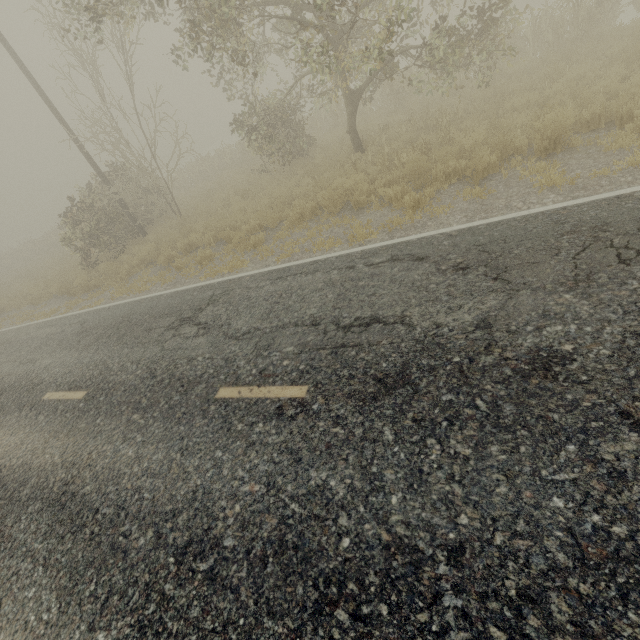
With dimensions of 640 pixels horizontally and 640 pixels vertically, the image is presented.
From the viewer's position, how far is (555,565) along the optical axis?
2.11 metres

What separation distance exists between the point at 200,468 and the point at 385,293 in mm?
3497

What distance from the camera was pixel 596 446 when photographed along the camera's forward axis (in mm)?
2486

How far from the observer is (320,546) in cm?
273

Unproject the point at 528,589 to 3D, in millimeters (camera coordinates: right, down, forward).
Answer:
(1354, 1750, 2078)

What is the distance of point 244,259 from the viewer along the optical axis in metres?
8.85

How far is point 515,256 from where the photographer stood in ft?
14.8

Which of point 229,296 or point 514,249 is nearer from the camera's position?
point 514,249

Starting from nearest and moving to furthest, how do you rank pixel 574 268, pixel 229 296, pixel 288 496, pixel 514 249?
pixel 288 496 → pixel 574 268 → pixel 514 249 → pixel 229 296

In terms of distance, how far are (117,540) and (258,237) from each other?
761 cm

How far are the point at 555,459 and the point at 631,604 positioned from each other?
2.83ft

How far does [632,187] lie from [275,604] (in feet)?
22.7

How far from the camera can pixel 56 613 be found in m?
3.25

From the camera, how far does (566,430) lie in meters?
2.64

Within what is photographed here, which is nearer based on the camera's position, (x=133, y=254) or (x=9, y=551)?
(x=9, y=551)

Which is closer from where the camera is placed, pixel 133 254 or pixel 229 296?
pixel 229 296

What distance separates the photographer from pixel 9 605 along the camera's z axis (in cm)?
354

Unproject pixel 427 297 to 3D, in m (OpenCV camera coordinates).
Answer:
(1.53, -0.32, 4.54)

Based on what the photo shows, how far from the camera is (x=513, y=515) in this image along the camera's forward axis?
7.80 ft

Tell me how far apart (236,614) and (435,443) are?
220 centimetres

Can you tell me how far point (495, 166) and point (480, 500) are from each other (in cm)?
710

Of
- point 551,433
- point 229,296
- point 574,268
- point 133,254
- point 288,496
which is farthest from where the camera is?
point 133,254

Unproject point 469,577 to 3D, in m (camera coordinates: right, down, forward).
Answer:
(1.04, 1.79, 2.23)
